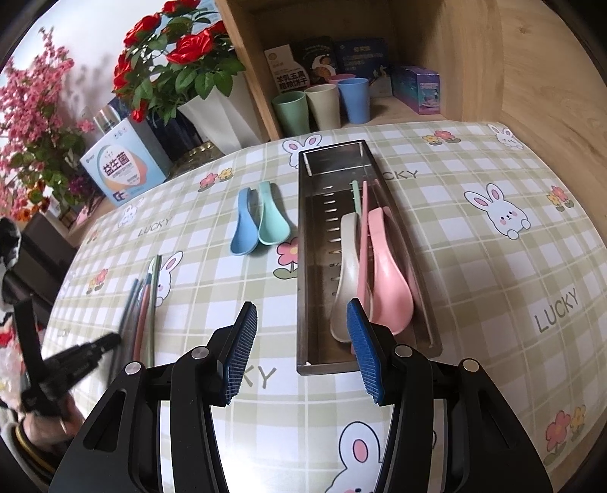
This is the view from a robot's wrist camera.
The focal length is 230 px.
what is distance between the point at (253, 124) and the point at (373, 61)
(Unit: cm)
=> Somewhere around 42.2 centimeters.
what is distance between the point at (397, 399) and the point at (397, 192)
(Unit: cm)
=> Somewhere around 26.1 centimeters.
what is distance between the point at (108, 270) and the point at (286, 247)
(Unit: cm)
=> Somewhere around 38.1 centimeters.
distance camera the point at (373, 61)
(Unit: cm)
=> I'd say 48.3 centimeters.
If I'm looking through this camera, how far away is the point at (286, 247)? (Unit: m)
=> Estimated at 0.261 meters.
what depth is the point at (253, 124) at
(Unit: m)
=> It's about 0.434 meters away.
